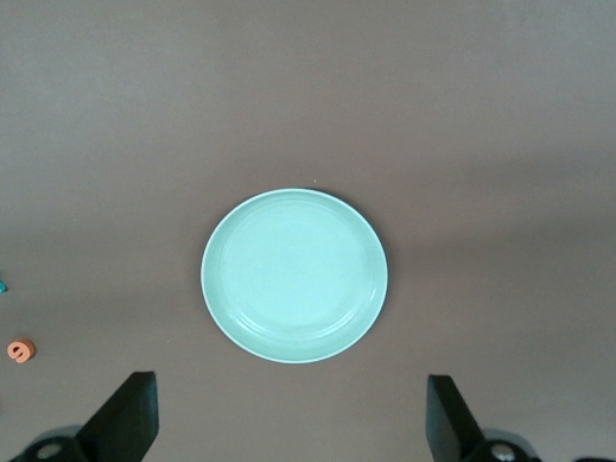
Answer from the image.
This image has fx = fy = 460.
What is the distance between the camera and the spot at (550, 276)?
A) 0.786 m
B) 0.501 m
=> B
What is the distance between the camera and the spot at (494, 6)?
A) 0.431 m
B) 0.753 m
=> A
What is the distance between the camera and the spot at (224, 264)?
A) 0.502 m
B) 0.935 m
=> A
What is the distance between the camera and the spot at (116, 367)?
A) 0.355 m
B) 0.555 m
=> B
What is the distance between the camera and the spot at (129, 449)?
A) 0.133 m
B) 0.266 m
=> A
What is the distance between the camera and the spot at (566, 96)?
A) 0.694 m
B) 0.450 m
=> B
